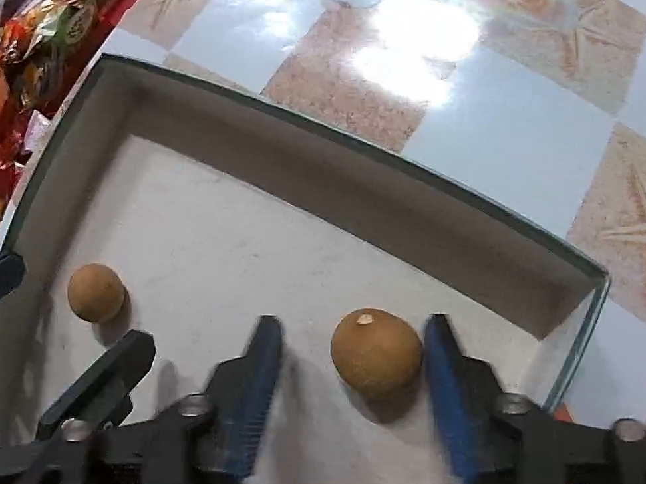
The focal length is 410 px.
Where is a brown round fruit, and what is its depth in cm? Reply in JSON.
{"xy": [374, 345], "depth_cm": 10.8}
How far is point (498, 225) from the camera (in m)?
0.104
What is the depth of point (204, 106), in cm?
14.8
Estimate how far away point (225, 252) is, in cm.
14.7
